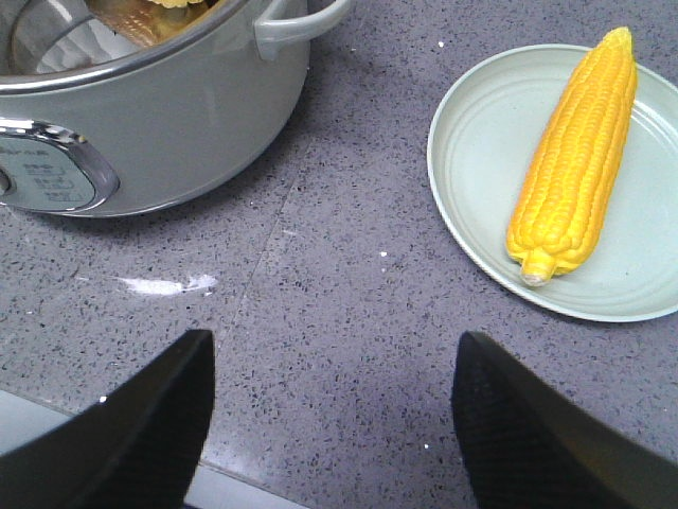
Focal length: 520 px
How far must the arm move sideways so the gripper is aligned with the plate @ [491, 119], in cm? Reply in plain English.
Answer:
The side-to-side move that centers the gripper on the plate @ [491, 119] is 10.8 centimeters to the right.
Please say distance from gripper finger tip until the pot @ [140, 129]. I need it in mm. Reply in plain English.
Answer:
The pot @ [140, 129] is located 177 millimeters from the end effector's fingertips.
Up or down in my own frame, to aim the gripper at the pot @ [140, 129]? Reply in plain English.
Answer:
In the end effector's frame, pointing straight at the pot @ [140, 129] requires the gripper to move up.
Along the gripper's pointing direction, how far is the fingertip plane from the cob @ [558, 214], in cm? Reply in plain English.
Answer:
The along-axis distance from the fingertips to the cob @ [558, 214] works out to 17.5 centimeters.
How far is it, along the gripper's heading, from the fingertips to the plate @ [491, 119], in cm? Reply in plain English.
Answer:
Only counting the approach direction, the plate @ [491, 119] is forward of the fingertip plane by 26.9 centimeters.
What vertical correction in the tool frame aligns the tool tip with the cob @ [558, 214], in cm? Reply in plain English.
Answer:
The gripper's vertical error to the cob @ [558, 214], expressed in its own frame, is 2.2 centimeters down.
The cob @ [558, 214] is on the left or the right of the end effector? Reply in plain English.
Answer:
The side of the gripper that the cob @ [558, 214] is on is the right.
